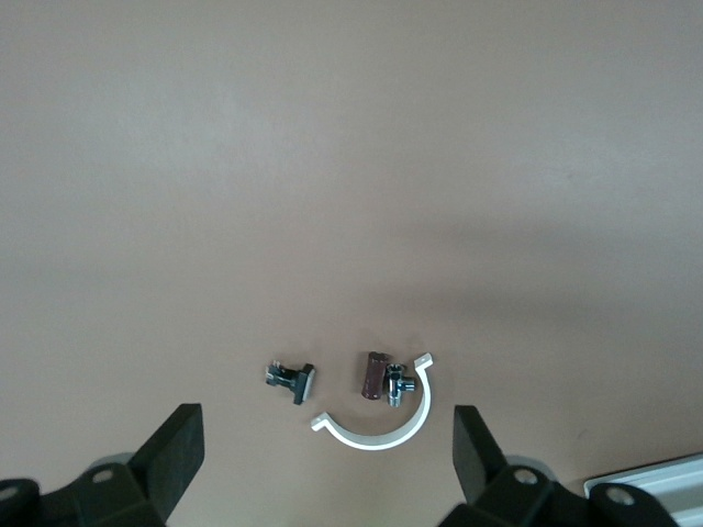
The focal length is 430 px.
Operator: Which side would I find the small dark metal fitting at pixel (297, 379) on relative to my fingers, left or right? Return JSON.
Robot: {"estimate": "left"}
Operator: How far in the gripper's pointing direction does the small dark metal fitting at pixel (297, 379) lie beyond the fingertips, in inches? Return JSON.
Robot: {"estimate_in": 16.5}
